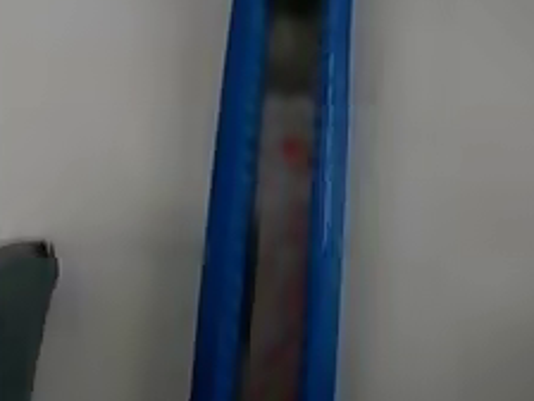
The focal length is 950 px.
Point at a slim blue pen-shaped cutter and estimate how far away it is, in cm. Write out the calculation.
Location: (268, 321)
Edge pixels: (210, 214), (341, 223)
Apparent size = √((341 - 210)² + (223 - 214)²) = 131 px
Physical size ≈ 1.4 cm
Depth = focal length · physical size / apparent size = 950 · 1.4 / 131 = 10.2 cm
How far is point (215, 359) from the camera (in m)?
0.097
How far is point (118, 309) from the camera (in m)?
0.101
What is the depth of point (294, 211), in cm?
10.3
